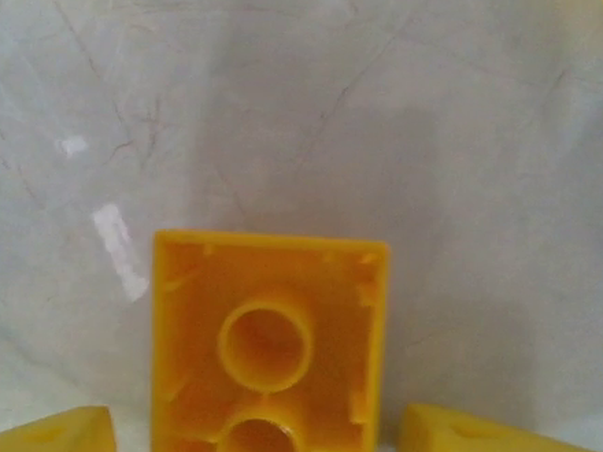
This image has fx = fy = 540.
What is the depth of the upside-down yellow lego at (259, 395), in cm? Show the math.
Actual size ≈ 3.2 cm
Edges: (154, 394), (378, 397)
Size in the image = √((378 - 154)² + (397 - 394)²) = 224 px
Depth = focal length × actual size / size in the image = 540 × 3.2 / 224 = 7.7 cm
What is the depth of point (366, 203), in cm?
9.1
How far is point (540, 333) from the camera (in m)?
0.088
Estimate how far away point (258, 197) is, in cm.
9.4
